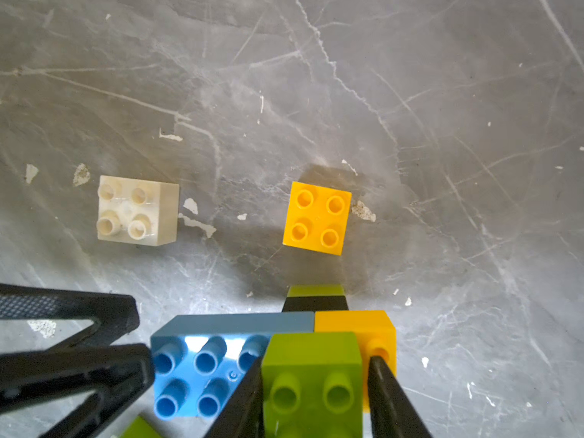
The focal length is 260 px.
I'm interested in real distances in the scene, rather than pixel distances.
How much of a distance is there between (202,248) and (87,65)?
0.383 ft

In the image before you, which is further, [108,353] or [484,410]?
[484,410]

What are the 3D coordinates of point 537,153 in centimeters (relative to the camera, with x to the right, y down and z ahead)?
(14.4, -3.6, 13.8)

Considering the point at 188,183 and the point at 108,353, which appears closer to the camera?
the point at 108,353

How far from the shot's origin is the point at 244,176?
155 mm

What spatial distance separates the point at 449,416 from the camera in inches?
5.94

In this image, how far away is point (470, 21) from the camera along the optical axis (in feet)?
0.45

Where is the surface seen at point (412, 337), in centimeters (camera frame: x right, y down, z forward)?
(7.4, 6.7, 15.0)

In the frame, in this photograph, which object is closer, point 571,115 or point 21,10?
point 571,115

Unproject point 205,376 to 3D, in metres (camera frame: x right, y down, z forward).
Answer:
(-0.034, 0.059, 0.106)

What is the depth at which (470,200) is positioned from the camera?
0.469ft

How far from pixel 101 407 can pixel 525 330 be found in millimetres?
213

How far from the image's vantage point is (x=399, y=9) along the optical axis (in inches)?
5.57

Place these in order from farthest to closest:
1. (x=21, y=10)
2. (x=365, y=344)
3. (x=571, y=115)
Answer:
(x=21, y=10)
(x=571, y=115)
(x=365, y=344)

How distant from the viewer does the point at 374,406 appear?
0.260ft

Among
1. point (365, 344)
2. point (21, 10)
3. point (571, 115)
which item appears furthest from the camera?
point (21, 10)

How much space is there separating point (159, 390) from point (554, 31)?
10.34 inches

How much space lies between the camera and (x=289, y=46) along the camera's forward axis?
0.487ft

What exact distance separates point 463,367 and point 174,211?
0.641 ft

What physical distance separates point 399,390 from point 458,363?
111 millimetres

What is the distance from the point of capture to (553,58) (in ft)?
0.44

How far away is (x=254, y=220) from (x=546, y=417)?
0.21m

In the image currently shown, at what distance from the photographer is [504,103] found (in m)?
0.14
